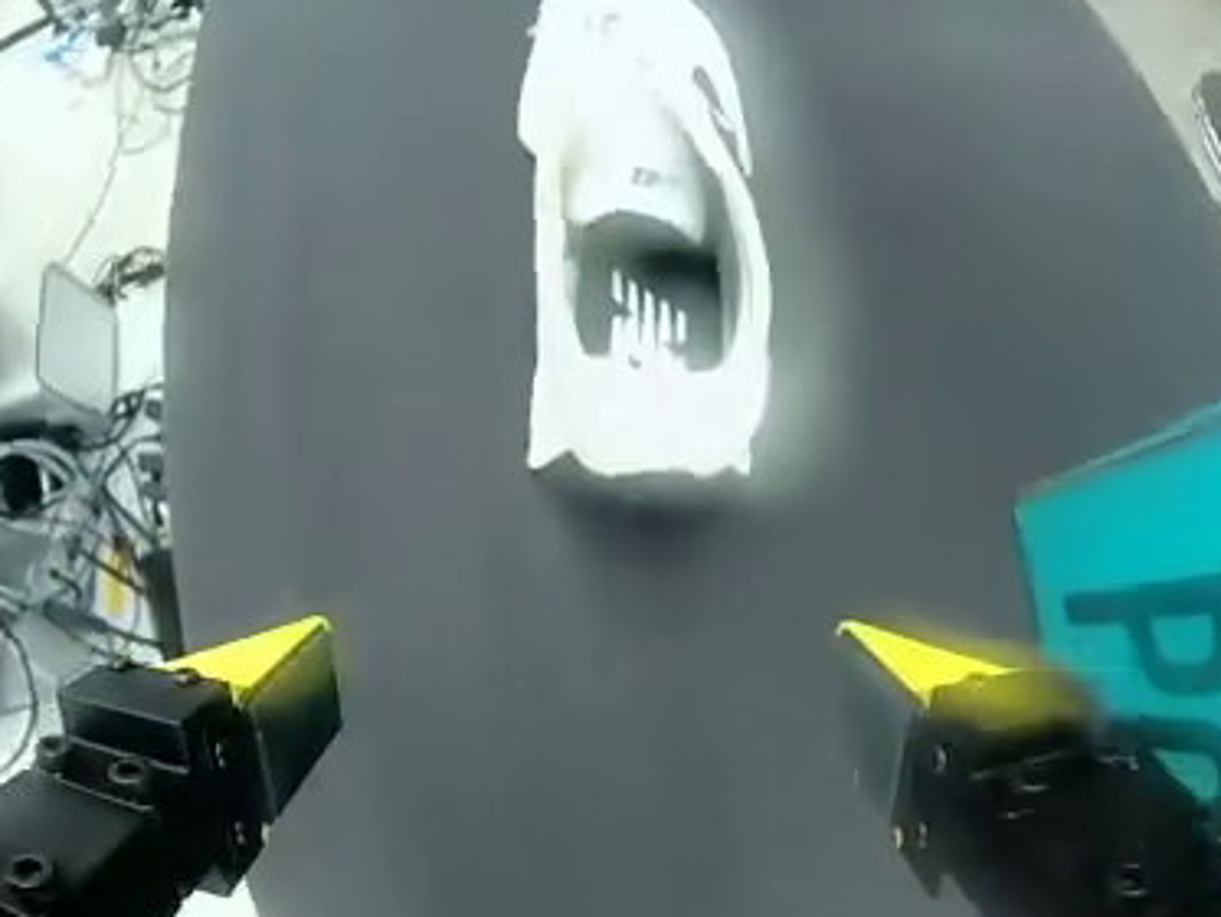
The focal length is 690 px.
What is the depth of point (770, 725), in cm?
26.1
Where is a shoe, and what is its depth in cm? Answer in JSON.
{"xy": [626, 391], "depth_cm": 22.0}
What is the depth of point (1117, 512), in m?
0.212
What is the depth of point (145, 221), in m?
1.198
